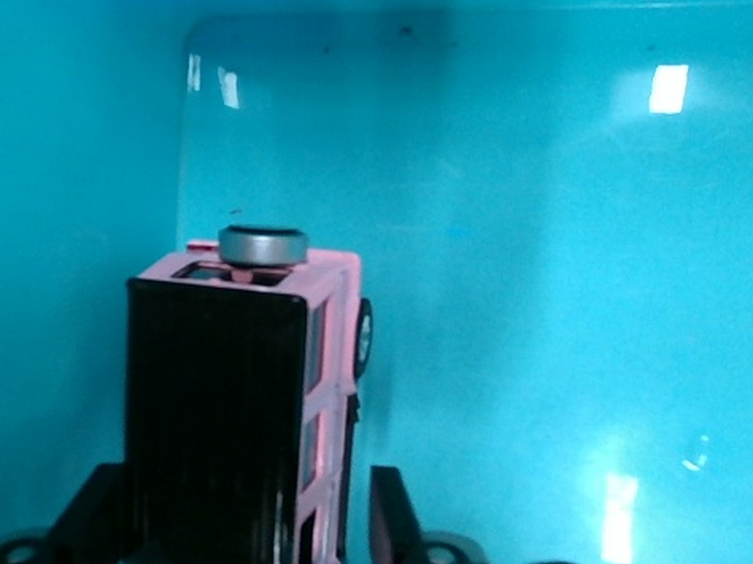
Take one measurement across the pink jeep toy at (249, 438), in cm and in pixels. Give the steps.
Real size ≈ 5.2 cm
Edges: (126, 436), (350, 441)
Size in pixels = √((350 - 126)² + (441 - 436)²) = 224 px
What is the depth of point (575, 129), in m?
0.16
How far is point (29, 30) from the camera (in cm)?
13.0
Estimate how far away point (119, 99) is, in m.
0.16
